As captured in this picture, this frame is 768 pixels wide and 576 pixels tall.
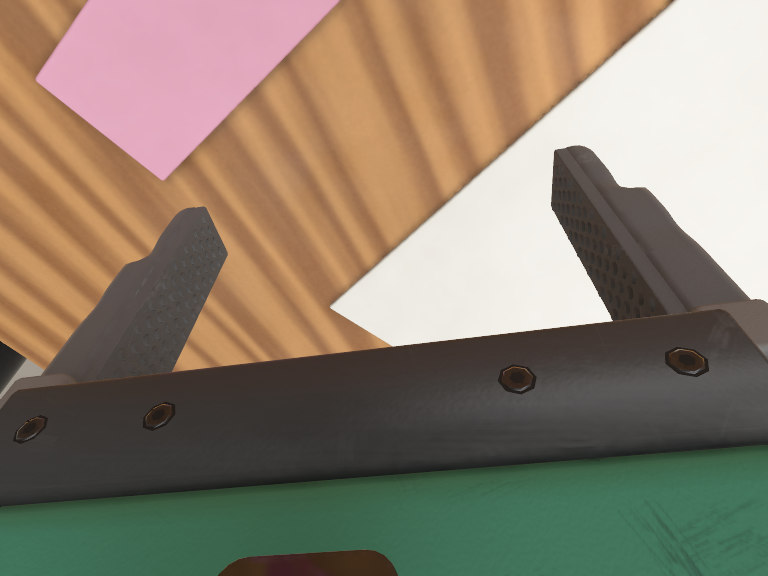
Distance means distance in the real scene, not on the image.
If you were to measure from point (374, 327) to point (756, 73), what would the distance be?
21.6 centimetres

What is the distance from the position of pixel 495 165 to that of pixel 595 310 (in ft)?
0.393

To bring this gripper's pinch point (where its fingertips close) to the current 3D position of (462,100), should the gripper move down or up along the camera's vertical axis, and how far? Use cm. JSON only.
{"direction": "up", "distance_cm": 5.3}

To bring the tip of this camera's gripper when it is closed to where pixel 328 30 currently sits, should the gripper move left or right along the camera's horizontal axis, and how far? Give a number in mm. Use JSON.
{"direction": "left", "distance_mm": 19}

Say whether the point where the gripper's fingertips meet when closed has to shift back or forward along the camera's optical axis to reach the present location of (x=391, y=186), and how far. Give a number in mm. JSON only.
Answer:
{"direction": "forward", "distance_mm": 73}

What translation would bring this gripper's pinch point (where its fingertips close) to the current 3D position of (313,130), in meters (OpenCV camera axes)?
(-0.029, -0.043, 0.054)

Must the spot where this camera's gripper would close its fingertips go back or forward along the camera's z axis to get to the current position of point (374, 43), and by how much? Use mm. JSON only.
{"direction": "forward", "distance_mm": 31}

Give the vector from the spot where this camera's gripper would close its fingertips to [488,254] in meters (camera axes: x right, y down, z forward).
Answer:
(0.058, 0.009, 0.096)

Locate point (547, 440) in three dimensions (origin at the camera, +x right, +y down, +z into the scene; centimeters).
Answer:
(1.9, 1.7, 5.2)

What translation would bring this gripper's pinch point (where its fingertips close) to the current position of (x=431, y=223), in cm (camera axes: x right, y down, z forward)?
(2.6, -0.6, 8.3)

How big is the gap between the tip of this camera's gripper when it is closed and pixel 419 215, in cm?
8.6

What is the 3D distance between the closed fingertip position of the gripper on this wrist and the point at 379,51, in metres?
0.075

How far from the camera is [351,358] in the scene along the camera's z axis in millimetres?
68

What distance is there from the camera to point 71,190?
22.3cm

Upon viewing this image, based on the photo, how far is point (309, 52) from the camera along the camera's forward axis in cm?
18.4

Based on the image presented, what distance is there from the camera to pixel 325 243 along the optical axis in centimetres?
24.5

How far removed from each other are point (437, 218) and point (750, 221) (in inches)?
6.31

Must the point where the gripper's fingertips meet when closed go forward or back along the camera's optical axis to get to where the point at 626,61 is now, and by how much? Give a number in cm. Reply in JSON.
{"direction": "forward", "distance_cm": 3.4}

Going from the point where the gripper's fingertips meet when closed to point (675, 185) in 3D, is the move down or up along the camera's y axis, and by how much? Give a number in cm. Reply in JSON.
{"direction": "up", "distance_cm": 2.2}

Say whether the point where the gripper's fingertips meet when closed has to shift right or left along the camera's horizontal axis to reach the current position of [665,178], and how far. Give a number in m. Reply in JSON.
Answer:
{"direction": "right", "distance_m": 0.136}
